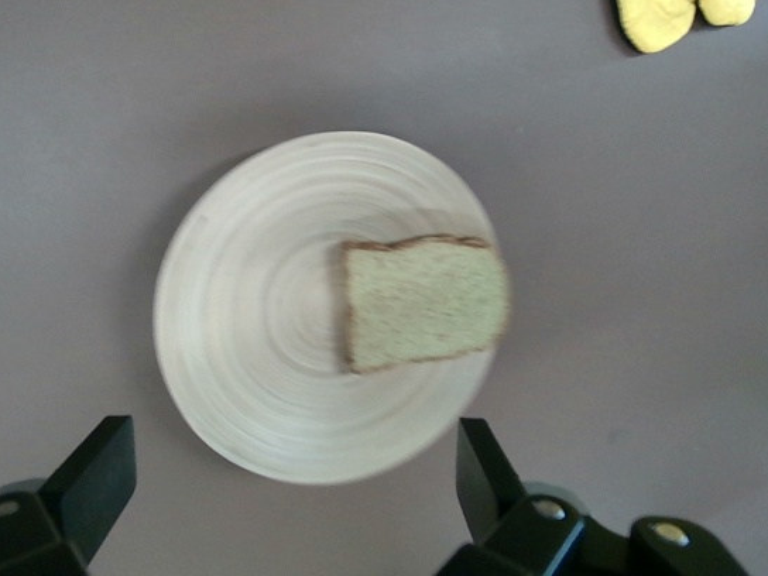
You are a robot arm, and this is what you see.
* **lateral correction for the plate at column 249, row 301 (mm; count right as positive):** -58
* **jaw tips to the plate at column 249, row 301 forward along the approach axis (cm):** 29
